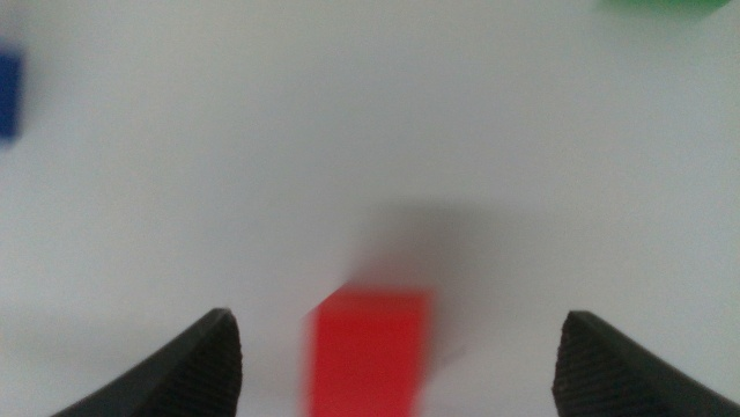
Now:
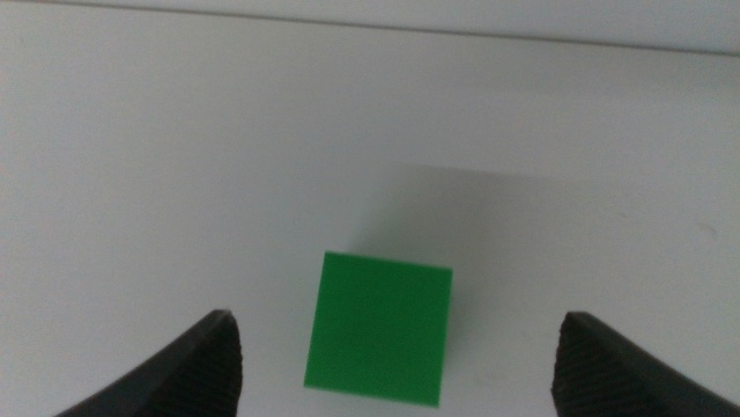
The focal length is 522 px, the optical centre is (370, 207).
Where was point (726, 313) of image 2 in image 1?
out of view
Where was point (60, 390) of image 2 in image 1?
[313, 85]
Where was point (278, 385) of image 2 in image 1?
[502, 71]
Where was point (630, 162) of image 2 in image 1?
out of view
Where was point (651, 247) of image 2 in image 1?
out of view
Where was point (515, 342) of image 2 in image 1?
[730, 21]
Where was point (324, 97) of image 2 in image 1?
out of view
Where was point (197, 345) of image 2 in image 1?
on the gripper
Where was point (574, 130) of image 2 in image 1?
out of view
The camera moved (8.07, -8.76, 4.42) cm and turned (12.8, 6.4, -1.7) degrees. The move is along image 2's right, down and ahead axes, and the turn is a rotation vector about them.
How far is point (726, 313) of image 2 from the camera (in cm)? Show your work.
In image 1: out of view, so can't triangulate
Estimated depth ≈ 24.0 cm
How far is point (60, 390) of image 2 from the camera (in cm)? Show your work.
In image 1: (313, 85)
Lens distortion: small
Without the rotation = (313, 85) rotated by (-12.8, -6.4, 1.7) degrees = (257, 200)
Shift in x = 257 - 60 = 197 px
Pixels from centre = 257 - 370 = -113 px
Depth = (focal length · move right - pixels from centre · move ahead) / shift = (522 · 8.07 - (-113) · 4.42) / 197 = (4212.54 - (-499.46)) / 197 = 4712 / 197 = 23.9 cm
